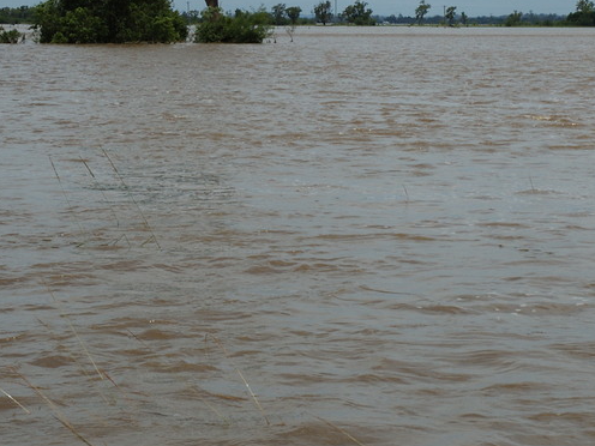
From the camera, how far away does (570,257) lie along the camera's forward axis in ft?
21.5

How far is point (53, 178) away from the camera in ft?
33.5

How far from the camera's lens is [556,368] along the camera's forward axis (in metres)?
4.52

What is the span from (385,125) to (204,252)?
784 centimetres

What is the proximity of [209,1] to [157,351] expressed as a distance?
5093cm

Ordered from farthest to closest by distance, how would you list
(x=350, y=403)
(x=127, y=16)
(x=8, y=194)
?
(x=127, y=16), (x=8, y=194), (x=350, y=403)

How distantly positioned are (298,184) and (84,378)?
203 inches

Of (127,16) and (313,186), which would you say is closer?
(313,186)

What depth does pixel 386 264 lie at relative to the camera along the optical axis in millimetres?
6488

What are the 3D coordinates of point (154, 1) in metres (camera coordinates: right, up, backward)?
(-6.18, 9.63, -47.83)

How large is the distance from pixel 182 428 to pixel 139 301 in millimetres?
1890

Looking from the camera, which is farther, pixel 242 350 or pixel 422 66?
pixel 422 66

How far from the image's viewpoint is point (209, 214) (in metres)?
8.32

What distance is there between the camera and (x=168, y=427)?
4.09 meters

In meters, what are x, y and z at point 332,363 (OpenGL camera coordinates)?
(0.16, -0.60, -4.72)

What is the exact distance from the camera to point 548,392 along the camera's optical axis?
13.9 ft

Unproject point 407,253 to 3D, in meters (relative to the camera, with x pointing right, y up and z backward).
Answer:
(0.68, -0.19, -6.74)

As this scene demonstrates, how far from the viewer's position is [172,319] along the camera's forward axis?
18.1 ft

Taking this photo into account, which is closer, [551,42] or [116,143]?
[116,143]

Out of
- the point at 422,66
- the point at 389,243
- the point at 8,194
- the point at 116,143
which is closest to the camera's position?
the point at 389,243

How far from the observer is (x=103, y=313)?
566 centimetres

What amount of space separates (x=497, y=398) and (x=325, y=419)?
0.68 m

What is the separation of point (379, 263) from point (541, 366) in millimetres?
2068
